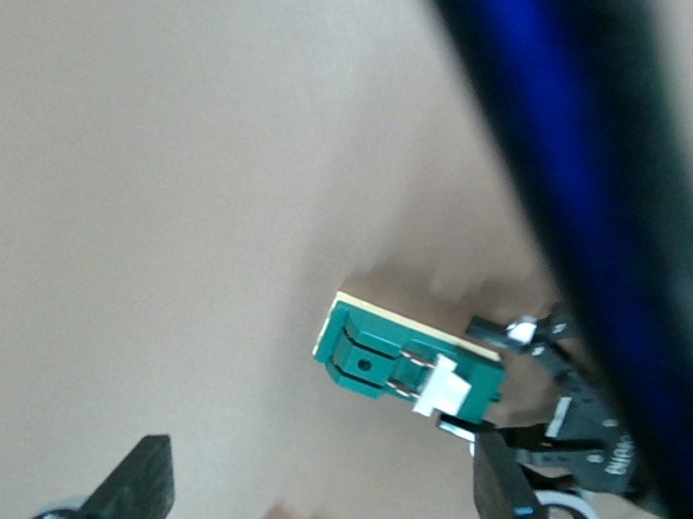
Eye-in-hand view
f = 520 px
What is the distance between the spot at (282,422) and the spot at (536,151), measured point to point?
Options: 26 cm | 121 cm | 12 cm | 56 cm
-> 26 cm
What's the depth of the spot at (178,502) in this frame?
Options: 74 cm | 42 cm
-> 42 cm
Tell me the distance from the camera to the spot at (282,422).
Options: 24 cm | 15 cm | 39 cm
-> 39 cm
